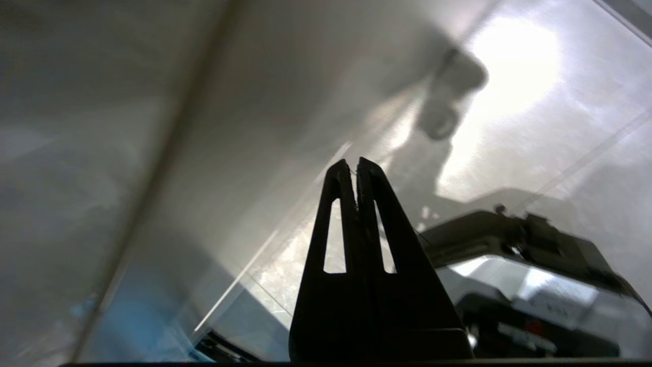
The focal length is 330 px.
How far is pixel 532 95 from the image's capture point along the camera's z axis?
73.9 cm

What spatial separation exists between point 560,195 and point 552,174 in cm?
5.6

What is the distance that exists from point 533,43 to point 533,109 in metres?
0.14

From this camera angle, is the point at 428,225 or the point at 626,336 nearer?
the point at 626,336

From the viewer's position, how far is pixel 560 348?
1.986 ft

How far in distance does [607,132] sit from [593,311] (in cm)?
38.3

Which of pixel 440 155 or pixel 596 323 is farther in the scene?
pixel 440 155

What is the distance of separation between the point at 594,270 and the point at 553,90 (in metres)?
0.38

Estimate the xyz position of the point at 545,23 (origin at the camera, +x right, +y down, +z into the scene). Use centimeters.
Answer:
(46.3, -34.5, 69.2)

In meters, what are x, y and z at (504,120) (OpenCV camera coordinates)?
(0.421, -0.158, 0.777)

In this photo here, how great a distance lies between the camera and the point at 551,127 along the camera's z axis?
2.431 feet

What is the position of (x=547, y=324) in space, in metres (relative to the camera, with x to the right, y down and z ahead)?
(0.411, 0.253, 0.608)

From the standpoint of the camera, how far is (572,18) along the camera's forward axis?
0.67m

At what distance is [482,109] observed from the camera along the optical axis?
0.79 meters

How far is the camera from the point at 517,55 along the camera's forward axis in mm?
729

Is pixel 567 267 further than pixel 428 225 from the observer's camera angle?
No

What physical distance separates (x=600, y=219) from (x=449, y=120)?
1.341 ft

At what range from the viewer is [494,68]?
75.5cm

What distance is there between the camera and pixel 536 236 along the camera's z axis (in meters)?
0.70

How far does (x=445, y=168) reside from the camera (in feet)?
2.85

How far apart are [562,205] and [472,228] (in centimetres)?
22.9
